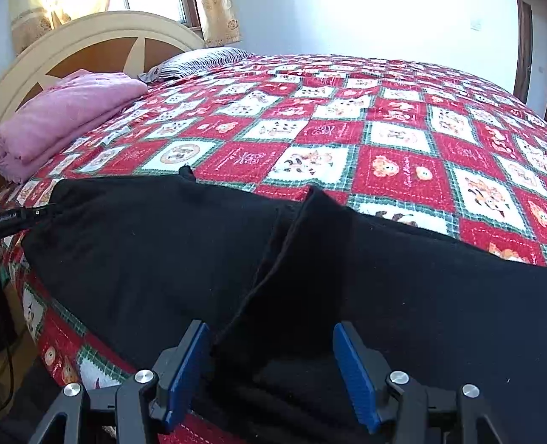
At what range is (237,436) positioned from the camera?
0.10 metres

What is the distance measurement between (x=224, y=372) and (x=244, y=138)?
293mm

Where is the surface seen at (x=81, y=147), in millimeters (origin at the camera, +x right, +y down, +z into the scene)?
(-462, -199, 494)

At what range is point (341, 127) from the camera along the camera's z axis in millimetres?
332

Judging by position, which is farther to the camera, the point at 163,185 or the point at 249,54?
the point at 249,54

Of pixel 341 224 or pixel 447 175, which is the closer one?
pixel 341 224

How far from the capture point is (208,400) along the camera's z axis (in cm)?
11.0

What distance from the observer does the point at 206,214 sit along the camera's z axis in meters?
0.19

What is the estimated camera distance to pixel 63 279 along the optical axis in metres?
0.19

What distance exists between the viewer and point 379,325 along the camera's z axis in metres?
0.12

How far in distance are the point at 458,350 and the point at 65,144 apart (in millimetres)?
928

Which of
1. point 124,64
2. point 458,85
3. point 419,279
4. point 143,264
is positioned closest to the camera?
point 419,279

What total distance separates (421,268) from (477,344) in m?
0.06

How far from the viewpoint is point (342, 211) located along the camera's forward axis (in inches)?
6.14

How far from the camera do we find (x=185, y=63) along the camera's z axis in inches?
43.20

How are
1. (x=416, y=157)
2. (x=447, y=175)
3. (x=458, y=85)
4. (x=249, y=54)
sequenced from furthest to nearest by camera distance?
(x=249, y=54) → (x=458, y=85) → (x=416, y=157) → (x=447, y=175)

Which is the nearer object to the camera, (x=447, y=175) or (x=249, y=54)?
(x=447, y=175)

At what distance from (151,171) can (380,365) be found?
1.018ft

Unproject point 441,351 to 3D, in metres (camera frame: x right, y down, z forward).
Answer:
(0.087, 0.062, 0.100)

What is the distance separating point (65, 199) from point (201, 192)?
22.6cm

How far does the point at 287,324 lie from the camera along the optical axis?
0.12 metres

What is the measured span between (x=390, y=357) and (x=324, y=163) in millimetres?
197

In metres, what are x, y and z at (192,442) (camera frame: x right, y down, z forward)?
(-0.047, 0.125, 0.105)
